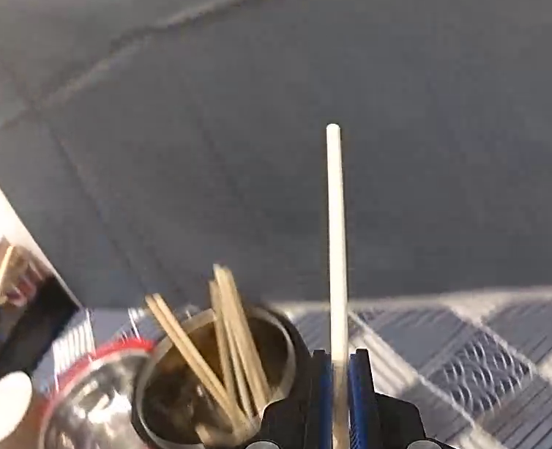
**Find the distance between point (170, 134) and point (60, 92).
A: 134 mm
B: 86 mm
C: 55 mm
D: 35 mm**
A

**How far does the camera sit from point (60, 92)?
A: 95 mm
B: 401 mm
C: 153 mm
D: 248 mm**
B

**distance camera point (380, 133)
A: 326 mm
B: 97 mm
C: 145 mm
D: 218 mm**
A

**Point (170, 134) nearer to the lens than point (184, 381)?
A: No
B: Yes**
A

